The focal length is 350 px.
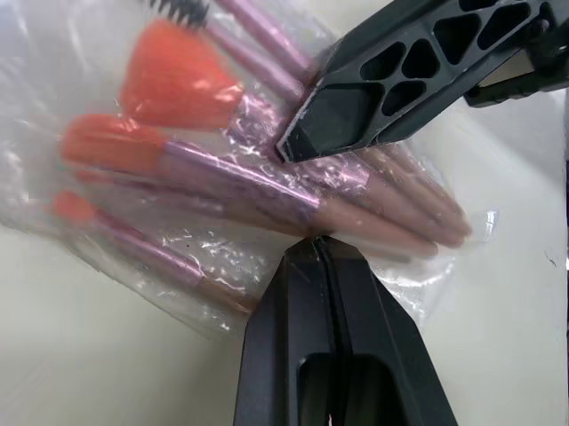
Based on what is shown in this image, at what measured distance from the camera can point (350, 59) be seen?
7.9 centimetres

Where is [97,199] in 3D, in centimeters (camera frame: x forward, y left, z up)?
(8.3, 4.4, 0.3)

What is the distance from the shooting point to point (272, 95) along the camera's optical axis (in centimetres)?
9.0

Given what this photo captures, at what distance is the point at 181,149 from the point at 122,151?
13 millimetres

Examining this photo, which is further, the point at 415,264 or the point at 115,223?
the point at 415,264

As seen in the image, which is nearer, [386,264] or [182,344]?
[182,344]

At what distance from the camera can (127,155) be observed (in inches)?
3.10

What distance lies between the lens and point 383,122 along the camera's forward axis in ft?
0.29

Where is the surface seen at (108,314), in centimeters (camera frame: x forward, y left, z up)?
(8.1, 4.1, -2.4)

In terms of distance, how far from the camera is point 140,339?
0.266ft

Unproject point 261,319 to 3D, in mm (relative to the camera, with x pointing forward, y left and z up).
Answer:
(64, 4, -20)

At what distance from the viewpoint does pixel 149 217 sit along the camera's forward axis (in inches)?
3.36

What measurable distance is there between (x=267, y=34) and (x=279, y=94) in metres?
0.02

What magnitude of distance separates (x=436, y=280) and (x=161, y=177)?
96 millimetres

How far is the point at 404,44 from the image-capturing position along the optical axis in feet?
0.26

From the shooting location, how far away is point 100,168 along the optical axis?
80 millimetres

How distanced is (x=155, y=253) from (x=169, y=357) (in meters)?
0.03

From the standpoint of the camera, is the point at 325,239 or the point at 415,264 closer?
the point at 325,239

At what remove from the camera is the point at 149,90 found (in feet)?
0.25

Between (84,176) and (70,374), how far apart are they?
0.147 ft
